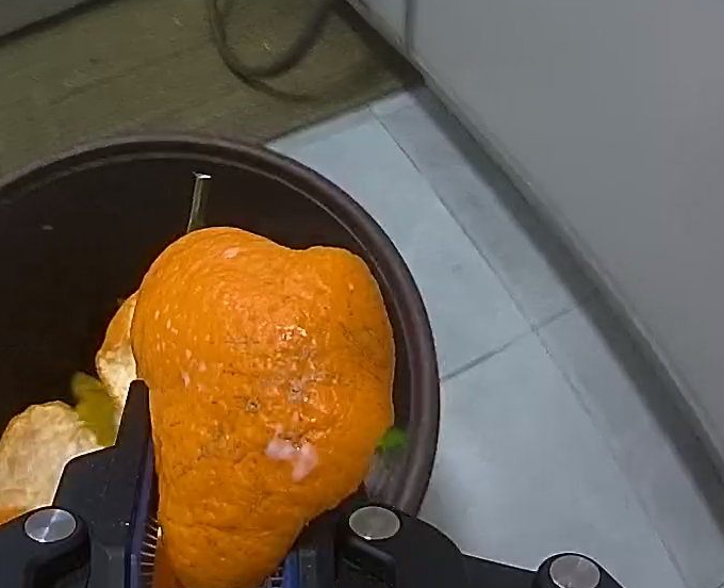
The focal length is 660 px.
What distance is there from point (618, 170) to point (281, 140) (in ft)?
1.242

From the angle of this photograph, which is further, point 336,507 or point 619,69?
point 619,69

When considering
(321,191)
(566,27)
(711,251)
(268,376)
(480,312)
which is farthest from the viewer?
(480,312)

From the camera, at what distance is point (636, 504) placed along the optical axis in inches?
19.90

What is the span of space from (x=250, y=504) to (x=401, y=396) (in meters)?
0.188

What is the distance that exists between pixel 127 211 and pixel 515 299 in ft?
1.249

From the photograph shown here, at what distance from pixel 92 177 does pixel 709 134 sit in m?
0.351

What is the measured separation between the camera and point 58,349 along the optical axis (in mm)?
381

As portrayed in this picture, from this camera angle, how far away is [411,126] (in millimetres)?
705

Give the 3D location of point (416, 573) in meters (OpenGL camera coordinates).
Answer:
(0.008, -0.035, -0.078)

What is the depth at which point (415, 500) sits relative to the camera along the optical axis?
8.91 inches

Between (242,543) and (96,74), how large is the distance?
2.621ft

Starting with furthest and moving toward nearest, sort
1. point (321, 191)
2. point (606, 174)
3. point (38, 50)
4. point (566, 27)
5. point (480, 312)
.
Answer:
1. point (38, 50)
2. point (480, 312)
3. point (606, 174)
4. point (566, 27)
5. point (321, 191)

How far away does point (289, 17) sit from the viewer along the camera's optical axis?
80.3 cm

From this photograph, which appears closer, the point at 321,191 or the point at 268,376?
the point at 268,376

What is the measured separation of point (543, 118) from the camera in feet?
1.621

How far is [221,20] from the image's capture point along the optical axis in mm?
797

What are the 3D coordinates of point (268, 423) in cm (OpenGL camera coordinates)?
(-1.1, -1.5, -7.6)

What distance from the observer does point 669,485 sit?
513 mm

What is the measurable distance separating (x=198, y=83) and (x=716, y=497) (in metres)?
0.710

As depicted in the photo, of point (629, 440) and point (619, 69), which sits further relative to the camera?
point (629, 440)

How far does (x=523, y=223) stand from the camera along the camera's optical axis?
64.4 cm

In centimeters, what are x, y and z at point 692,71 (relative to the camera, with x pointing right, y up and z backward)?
(19.9, 11.9, -33.3)
